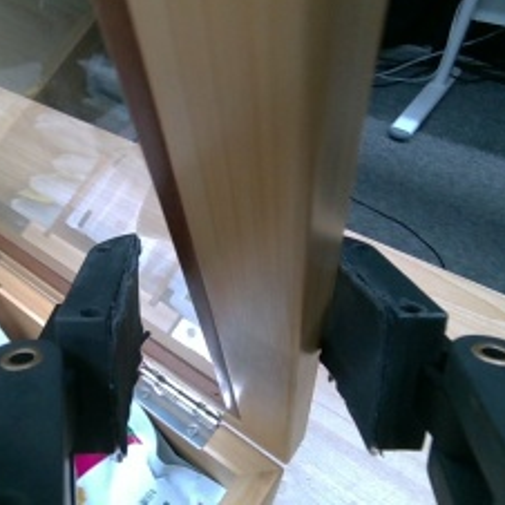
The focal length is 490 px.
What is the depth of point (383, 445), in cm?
7.9
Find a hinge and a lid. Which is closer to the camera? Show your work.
Hinge: pixel (168, 403), depth ~ 18.8 cm
Lid: pixel (231, 159), depth ~ 5.4 cm
Depths: 5.4 < 18.8
Closer: lid
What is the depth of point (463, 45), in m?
1.753
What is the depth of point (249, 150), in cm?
5.2
